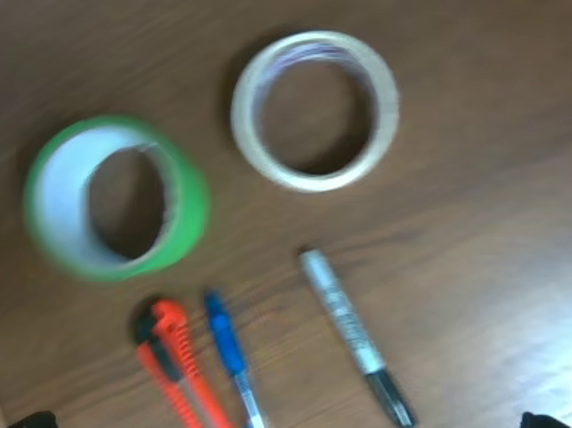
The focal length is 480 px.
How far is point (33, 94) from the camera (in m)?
0.314
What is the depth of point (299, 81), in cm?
30.3
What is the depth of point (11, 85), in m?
0.315
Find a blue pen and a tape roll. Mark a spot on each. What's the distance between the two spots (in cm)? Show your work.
Blue pen: pixel (220, 323), depth ≈ 30.6 cm
Tape roll: pixel (107, 134), depth ≈ 27.0 cm
Gap in the image plane ≈ 12.7 cm
Depth gap = 30.6 - 27.0 = 3.6 cm
Distance = √(gap in the image plane² + depth gap²) = √(12.7² + 3.6²) = 13.2 cm
